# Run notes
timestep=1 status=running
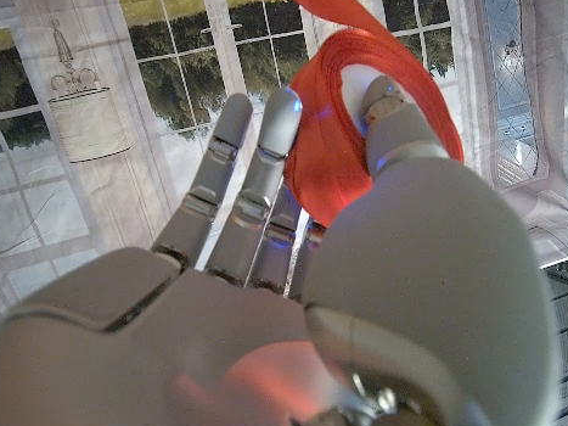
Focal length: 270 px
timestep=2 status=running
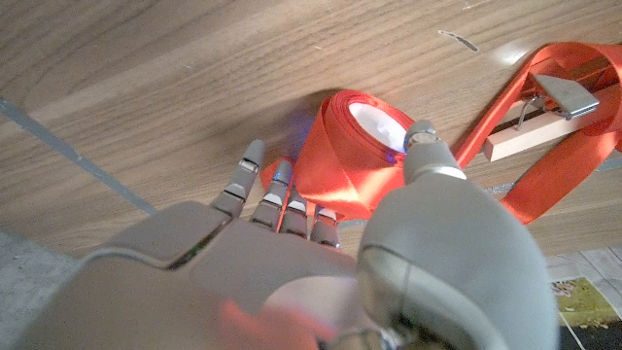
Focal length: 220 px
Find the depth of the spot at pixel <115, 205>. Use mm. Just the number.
284
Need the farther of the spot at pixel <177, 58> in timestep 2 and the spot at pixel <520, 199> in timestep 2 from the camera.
spot at pixel <520, 199> in timestep 2
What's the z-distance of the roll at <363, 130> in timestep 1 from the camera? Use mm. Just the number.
105
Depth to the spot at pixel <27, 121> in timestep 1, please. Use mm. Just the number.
526
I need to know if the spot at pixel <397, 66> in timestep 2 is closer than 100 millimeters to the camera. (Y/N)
N.
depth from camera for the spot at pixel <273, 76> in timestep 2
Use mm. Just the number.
177
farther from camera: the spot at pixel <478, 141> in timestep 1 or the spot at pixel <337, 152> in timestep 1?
spot at pixel <478, 141> in timestep 1
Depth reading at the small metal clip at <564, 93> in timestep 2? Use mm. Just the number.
159
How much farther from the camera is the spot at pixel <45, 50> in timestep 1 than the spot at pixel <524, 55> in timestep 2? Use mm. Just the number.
342
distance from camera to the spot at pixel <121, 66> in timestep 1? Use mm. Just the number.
536
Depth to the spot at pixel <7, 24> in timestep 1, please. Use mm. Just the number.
499
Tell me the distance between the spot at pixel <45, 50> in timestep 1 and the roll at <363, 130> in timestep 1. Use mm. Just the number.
665
